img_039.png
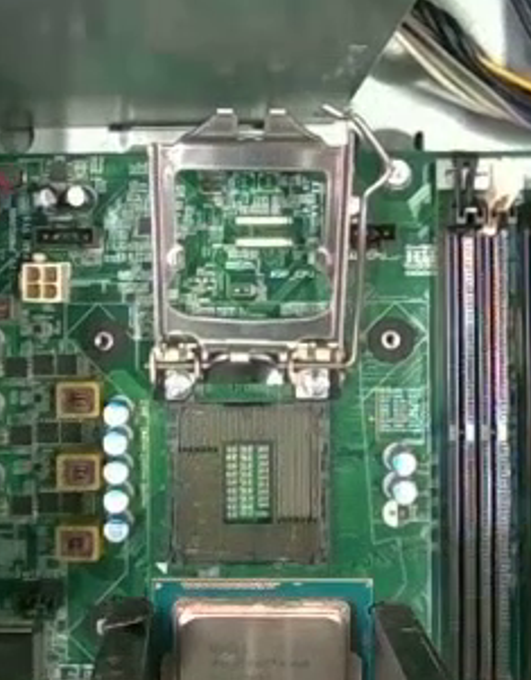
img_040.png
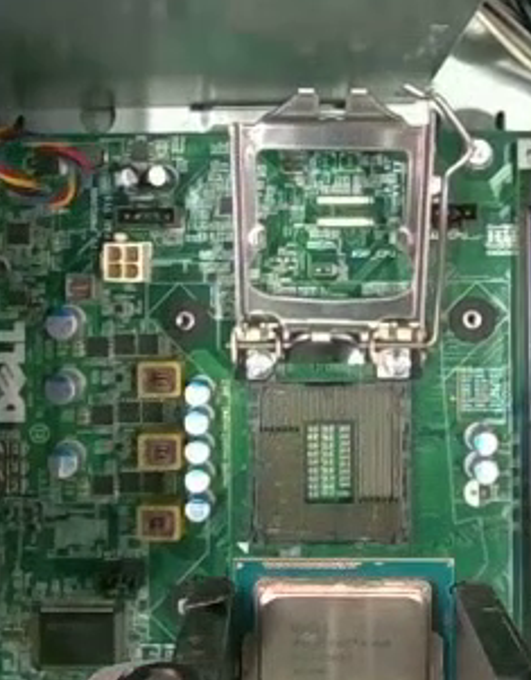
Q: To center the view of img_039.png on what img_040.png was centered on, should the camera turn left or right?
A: left
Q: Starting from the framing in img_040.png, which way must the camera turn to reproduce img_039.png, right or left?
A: right
